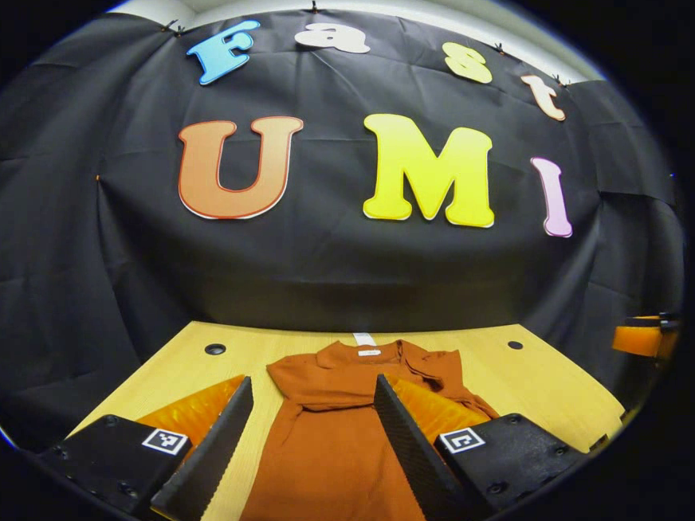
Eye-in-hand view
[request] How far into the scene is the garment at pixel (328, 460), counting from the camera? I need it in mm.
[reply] Roughly 253mm.
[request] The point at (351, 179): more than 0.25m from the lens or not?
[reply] Yep.
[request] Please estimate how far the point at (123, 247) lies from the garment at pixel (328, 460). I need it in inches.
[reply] Roughly 29.2in.
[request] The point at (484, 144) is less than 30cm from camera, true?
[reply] Nope.
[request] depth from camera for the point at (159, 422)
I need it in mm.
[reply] Roughly 61mm.
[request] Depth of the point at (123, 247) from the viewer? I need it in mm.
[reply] Roughly 498mm.
